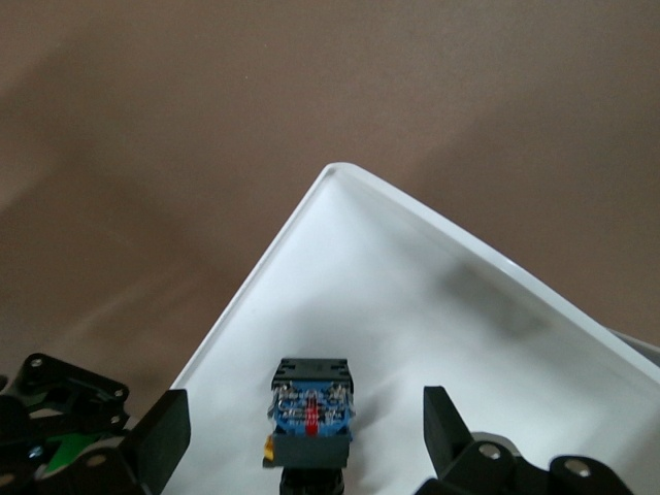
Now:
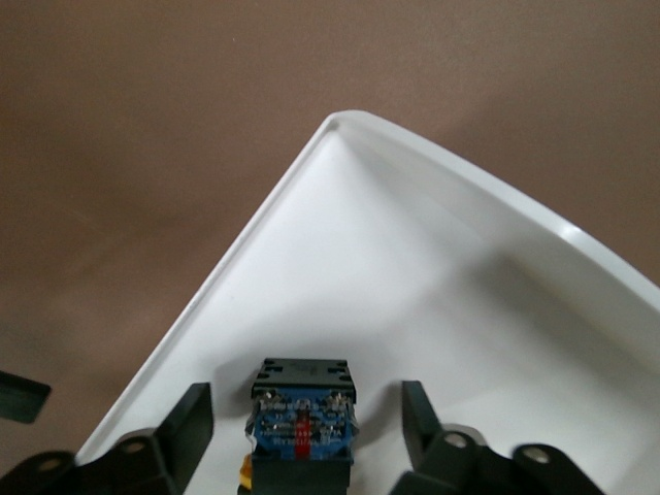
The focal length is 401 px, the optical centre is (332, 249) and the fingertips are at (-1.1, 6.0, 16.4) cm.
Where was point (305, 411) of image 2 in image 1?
[313, 399]
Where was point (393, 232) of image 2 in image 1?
[383, 254]
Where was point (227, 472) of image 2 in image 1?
[255, 448]
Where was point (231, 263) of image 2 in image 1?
[252, 284]
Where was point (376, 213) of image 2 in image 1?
[369, 240]
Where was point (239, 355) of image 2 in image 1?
[262, 354]
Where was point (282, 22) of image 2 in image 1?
[288, 59]
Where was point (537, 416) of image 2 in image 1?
[504, 403]
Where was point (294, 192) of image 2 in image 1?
[300, 224]
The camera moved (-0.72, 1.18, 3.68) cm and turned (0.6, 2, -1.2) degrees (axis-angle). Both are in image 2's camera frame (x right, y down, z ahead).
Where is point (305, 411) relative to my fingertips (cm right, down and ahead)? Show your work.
Match in image 1: (313, 399)
Lens distortion: small
Without the rotation = (313, 399) rotated by (-0.6, -2, 1.2) degrees = (296, 404)
Parallax in x = 296 - 305 = -9 px, too small to triangulate
Depth by eye ~ 13.5 cm
Right of the camera = (x - centre x) * depth / focal length = (305 - 332) * 13.5 / 401 = -0.9 cm
Down from the camera = (y - centre y) * depth / focal length = (411 - 249) * 13.5 / 401 = 5.5 cm
Offset = (right, down, depth) - fingertips = (-0.9, 5.5, 13.5) - (-1.1, 6.0, 16.4) = (0.2, -0.5, -2.9) cm
If I closed now, would that point be between the fingertips? maybe
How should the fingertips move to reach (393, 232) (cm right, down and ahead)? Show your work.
Match in image 1: (383, 254)
Lens distortion: small
Without the rotation = (383, 254) rotated by (-0.6, -2, 1.2) degrees = (369, 259)
Parallax in y = 259 - 232 = 27 px
Pixels from centre = 259 - 249 = 10 px
Depth = (focal length * move down - pixels from centre * move ahead) / parallax = (401 * 1.18 - 10 * 3.68) / 27 = (473.18 - 36.8) / 27 = 436.38 / 27 = 16.2 cm
Right of the camera = (x - centre x) * depth / focal length = (393 - 332) * 16.2 / 401 = 2.5 cm
Down from the camera = (y - centre y) * depth / focal length = (232 - 249) * 16.2 / 401 = -0.7 cm
Offset = (right, down, depth) - fingertips = (2.5, -0.7, 16.2) - (-1.1, 6.0, 16.4) = (3.6, -6.7, -0.2) cm
If I closed now, would that point be between the fingertips? no
